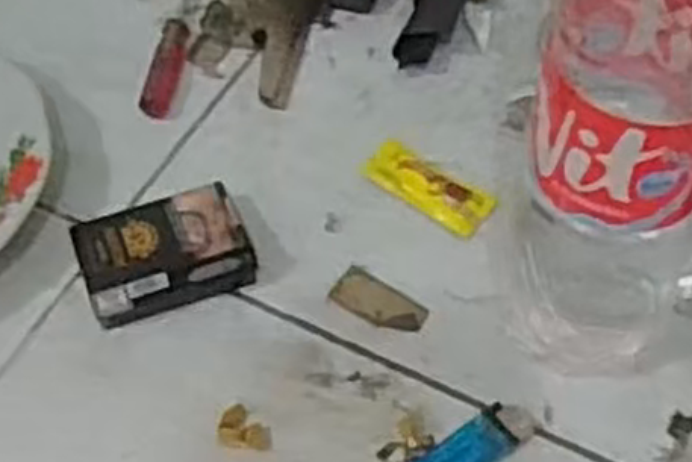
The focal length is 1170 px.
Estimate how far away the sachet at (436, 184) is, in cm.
67.4
